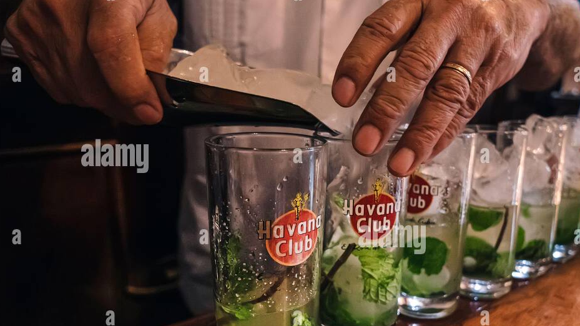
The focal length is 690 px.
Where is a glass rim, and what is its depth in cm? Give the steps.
Location: (229, 147)
Opposite edges: (205, 142), (324, 142)
Size in the image = 324 − 205 = 119 px
Actual size ≈ 6.5 cm
Distance from the camera = focal length × actual size ÷ size in the image = 690 × 6.5 ÷ 119 = 37.7 cm
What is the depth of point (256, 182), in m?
0.36
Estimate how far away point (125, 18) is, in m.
0.44
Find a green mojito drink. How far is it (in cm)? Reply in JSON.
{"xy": [266, 258], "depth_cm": 37.5}
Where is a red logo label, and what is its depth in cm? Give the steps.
Location: (291, 233)
Opposite edges: (276, 260), (307, 195)
Size in the image = √((307 − 276)² + (260 − 195)²) = 72 px
Actual size ≈ 3.9 cm
Distance from the camera = focal length × actual size ÷ size in the image = 690 × 3.9 ÷ 72 = 37.4 cm
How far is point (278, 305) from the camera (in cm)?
38.4
